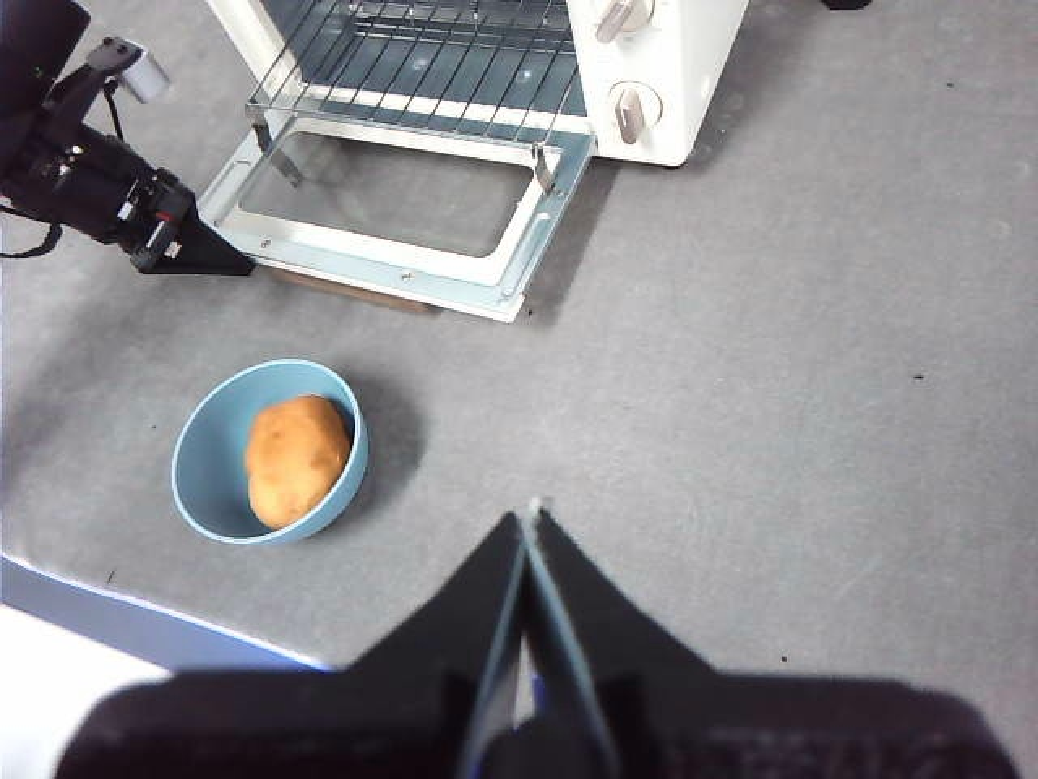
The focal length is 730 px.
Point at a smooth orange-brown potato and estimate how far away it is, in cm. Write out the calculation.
Position in the image: (297, 450)
Edge pixels: (246, 476), (349, 442)
Size in the image = sqrt((349 - 246)^2 + (476 - 442)^2) = 108 px
Physical size: about 6.3 cm
Distance = focal length * physical size / size in the image = 730 * 6.3 / 108 = 42.6 cm
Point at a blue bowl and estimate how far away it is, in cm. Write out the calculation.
Position in the image: (211, 486)
Edge pixels: (174, 451), (367, 451)
Size in the image = 367 - 174 = 193 px
Physical size: about 12.1 cm
Distance = focal length * physical size / size in the image = 730 * 12.1 / 193 = 45.8 cm
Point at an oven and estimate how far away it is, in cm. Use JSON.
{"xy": [409, 163], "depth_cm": 61.6}
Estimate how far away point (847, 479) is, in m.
0.423
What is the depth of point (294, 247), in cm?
52.9
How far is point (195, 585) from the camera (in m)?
0.473
